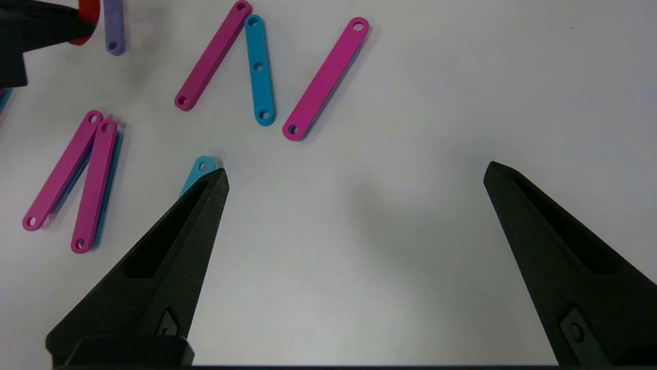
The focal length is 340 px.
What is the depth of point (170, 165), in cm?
31.5
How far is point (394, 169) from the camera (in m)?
0.279
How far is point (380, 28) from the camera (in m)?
0.311
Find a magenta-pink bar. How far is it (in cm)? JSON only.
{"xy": [105, 132], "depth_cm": 32.0}
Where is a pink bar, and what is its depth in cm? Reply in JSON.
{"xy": [72, 158], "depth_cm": 32.1}
